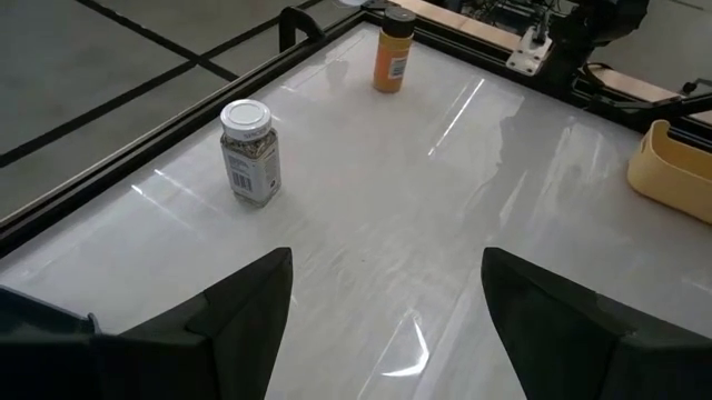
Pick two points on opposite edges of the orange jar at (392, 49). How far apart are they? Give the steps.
Real size ≈ 4.1 cm
Edge pixels: (379, 46), (407, 53)
Size in the image = √((407 - 379)² + (53 - 46)²) = 29 px
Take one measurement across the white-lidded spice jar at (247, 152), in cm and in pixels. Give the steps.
Real size ≈ 5.2 cm
Edge pixels: (224, 155), (278, 150)
Size in the image = √((278 - 224)² + (155 - 150)²) = 54 px
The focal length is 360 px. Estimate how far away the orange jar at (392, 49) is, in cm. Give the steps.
Distance = focal length · real size / size in the image = 360 · 4.1 / 29 = 50.9 cm
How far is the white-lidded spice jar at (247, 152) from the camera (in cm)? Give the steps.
Distance = focal length · real size / size in the image = 360 · 5.2 / 54 = 34.7 cm
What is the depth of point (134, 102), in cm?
181.1
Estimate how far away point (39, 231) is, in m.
0.347
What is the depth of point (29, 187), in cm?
142.1
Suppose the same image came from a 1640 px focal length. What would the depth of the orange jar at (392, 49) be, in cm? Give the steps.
Distance = focal length · real size / size in the image = 1640 · 4.1 / 29 = 231.9 cm
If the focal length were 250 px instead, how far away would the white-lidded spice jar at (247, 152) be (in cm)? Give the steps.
Distance = focal length · real size / size in the image = 250 · 5.2 / 54 = 24.1 cm
